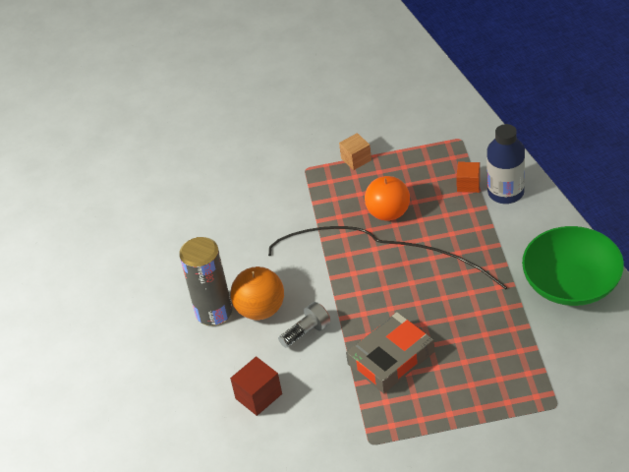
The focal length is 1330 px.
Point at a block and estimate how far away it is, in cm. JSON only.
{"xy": [256, 385], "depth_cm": 172.3}
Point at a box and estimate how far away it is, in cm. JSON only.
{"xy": [390, 352], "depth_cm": 175.9}
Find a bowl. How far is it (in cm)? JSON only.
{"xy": [572, 265], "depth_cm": 186.0}
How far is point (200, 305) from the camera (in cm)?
182.5
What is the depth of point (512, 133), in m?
1.883
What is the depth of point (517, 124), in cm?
315.5
